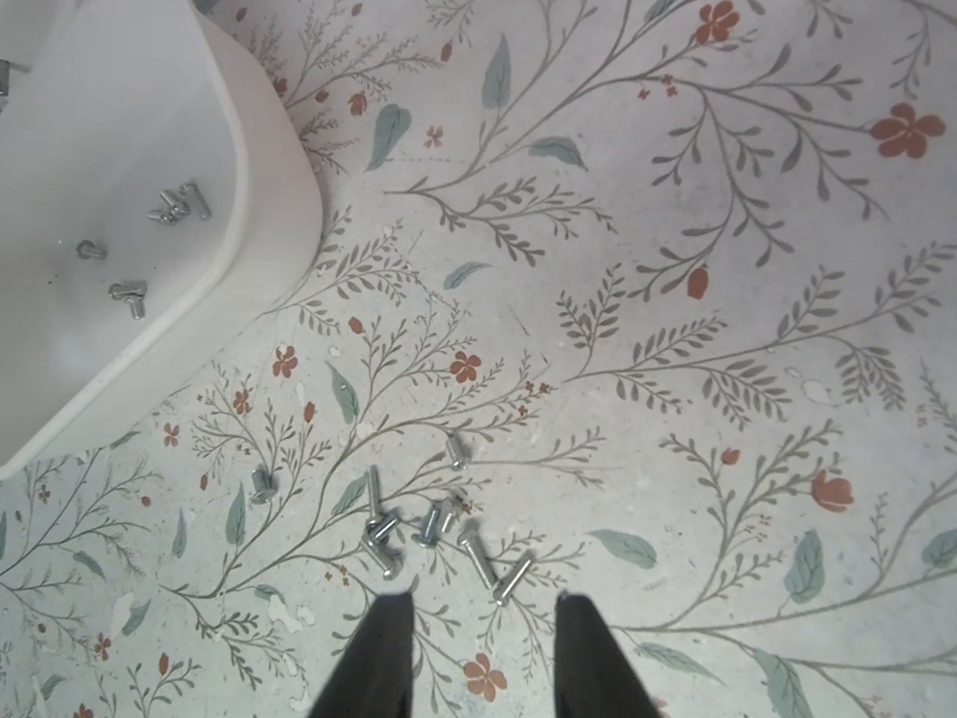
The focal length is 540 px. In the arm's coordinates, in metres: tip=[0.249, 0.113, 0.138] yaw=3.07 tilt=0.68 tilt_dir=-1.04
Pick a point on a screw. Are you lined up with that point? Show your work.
Screw: pixel (522, 566)
Going straight down, the gripper lands at: (622, 487)
Offset right in the image ≈ -0.040 m
Offset up in the image ≈ -0.033 m
Image right, in the arm's axes = (cos(yaw), sin(yaw)) = (cos(3.07), sin(3.07)) = (-0.997, 0.072)
Image up, in the arm's axes = (-sin(yaw), cos(yaw)) = (-0.072, -0.997)
Move = offset right × image right + offset up × image up = -0.040 × (-0.997, 0.072) + (-0.033) × (-0.072, -0.997) = (0.042, 0.030) m
Goal = tip + move = (0.249, 0.113) + (0.042, 0.030) = (0.291, 0.143) m
Distance to move = √(0.042² + 0.030²) = 0.052 m
Lined up (within 0.02 m)? 0.052 ≥ 0.02, so no
